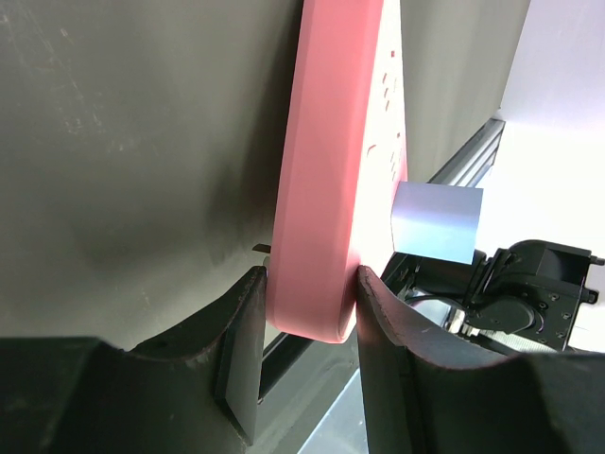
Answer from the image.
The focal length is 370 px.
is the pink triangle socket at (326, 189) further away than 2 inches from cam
Yes
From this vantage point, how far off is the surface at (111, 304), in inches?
5 inches
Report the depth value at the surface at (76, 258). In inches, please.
4 inches
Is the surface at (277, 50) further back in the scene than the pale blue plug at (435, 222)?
No
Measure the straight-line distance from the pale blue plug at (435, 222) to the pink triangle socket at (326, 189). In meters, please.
0.08 meters
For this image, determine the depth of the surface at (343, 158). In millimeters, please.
128 millimeters
